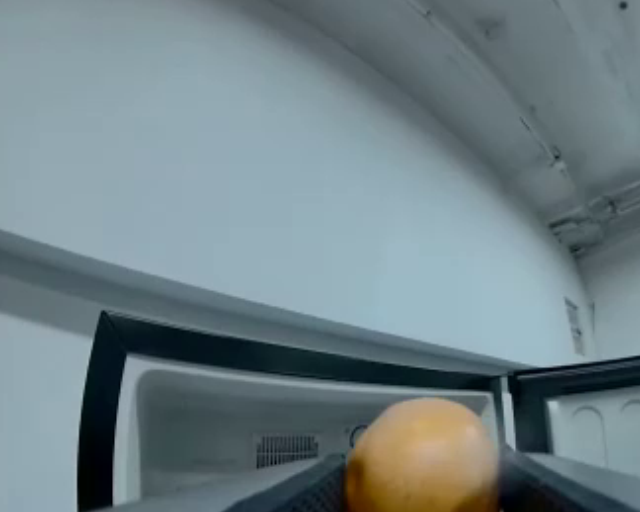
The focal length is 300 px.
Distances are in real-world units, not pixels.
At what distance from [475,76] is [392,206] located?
1.314 meters

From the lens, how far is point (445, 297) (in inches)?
55.73

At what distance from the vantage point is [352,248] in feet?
4.124

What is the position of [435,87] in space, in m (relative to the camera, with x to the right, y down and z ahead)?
(0.765, -1.270, 1.989)

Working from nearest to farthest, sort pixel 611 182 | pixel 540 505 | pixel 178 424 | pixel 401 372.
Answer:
pixel 540 505 < pixel 401 372 < pixel 178 424 < pixel 611 182

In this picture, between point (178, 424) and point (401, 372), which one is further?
point (178, 424)

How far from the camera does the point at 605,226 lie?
7.975 feet

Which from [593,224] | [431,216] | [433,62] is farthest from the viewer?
[593,224]

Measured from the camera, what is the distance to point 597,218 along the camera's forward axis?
239.8 centimetres

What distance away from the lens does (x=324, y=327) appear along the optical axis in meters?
1.120

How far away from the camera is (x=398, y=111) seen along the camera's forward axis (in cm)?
189.1

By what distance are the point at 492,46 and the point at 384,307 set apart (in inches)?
81.23

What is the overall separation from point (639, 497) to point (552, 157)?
2698 millimetres

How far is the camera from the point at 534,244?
2.286 meters

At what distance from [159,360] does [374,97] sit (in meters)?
1.988

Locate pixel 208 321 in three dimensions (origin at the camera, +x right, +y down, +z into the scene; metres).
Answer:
(-0.373, 0.204, 0.998)

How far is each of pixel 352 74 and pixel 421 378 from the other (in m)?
1.994

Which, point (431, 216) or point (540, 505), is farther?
point (431, 216)

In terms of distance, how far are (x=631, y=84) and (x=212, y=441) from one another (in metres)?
3.193

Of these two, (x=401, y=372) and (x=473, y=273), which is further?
(x=473, y=273)

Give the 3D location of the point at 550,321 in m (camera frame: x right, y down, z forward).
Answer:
(1.843, 0.495, 1.897)

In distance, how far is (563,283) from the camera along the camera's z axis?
2351mm

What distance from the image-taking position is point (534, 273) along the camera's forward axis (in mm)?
2053
